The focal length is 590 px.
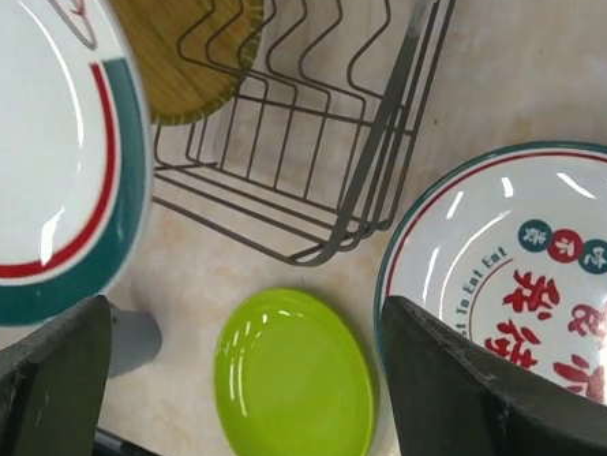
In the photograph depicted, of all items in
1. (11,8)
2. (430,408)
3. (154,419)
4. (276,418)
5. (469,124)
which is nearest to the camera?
(430,408)

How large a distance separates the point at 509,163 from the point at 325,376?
0.194m

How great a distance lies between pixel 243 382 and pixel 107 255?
0.266 metres

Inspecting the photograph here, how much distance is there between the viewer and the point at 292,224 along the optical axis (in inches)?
17.99

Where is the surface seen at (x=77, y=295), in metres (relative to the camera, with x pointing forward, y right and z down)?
(0.247, -0.097, 0.029)

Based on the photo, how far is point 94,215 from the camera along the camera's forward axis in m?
0.232

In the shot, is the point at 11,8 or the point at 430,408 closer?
the point at 430,408

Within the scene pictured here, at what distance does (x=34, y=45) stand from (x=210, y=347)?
1.122ft

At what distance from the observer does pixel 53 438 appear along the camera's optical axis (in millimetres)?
101

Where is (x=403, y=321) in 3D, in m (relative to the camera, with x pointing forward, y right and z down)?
(0.129, 0.021, 0.020)

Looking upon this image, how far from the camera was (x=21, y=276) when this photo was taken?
0.256m

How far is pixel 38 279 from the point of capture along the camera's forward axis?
25.3 cm

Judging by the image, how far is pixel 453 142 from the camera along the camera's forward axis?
37.9 centimetres

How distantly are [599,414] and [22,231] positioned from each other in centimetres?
23.8

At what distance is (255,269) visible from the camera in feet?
1.574

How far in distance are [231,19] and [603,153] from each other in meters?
0.258

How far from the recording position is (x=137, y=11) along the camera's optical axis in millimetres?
394

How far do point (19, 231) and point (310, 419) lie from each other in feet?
0.868

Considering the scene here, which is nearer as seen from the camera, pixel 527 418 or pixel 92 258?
pixel 527 418

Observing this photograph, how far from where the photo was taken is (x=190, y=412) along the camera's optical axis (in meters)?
0.523

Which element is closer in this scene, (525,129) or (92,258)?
(92,258)

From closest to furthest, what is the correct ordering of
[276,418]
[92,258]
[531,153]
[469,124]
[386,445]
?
[92,258] → [531,153] → [469,124] → [386,445] → [276,418]

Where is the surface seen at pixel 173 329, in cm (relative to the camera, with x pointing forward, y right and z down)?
(54.0, -12.0, 9.4)
